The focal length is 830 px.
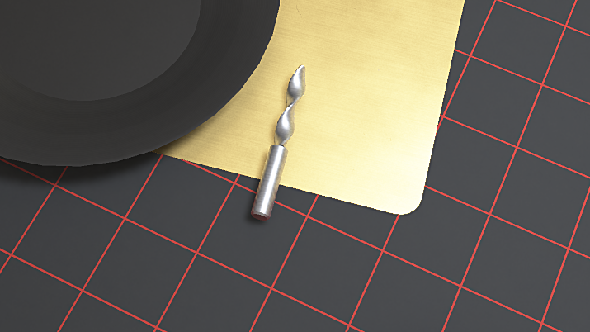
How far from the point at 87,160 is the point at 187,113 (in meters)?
0.064

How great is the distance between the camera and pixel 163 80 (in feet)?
1.656

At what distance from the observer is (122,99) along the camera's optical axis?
19.66 inches

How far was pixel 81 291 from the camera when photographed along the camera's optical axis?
0.459 m

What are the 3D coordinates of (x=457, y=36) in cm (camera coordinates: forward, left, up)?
(52.8, -10.3, 8.2)

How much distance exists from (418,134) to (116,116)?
18.1 cm

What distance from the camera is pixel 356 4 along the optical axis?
0.536m

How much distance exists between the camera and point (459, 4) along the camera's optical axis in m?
0.537

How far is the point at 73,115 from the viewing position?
49.2 centimetres

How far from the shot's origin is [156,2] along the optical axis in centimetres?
52.9

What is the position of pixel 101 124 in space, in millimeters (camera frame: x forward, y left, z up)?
(486, 114, 25)

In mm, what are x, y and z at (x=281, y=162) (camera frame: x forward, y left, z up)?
(481, 8, 2)

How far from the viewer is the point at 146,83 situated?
506 millimetres

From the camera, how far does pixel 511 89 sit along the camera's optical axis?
51.4cm

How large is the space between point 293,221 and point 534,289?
139 mm
